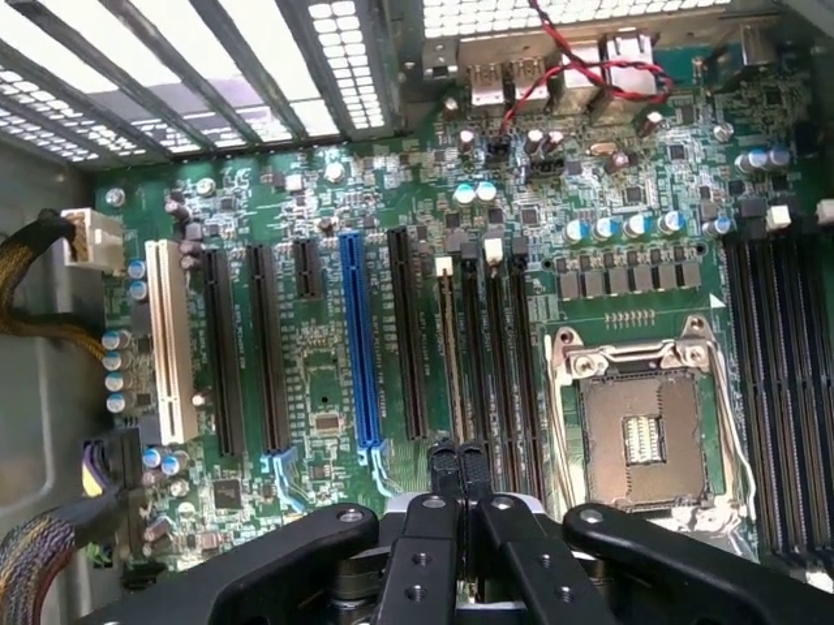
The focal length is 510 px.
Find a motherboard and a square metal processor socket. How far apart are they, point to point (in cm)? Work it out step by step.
Motherboard: at (392, 261), depth ≈ 21.5 cm
Square metal processor socket: at (641, 419), depth ≈ 21.8 cm
Gap in the image plane ≈ 12.6 cm
Depth gap = 21.8 - 21.5 = 0.3 cm
Straight-line distance = √(gap in the image plane² + depth gap²) = √(12.6² + 0.3²) = 12.6 cm
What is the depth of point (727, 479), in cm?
21.6
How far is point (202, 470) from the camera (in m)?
0.225
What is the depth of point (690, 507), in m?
0.216
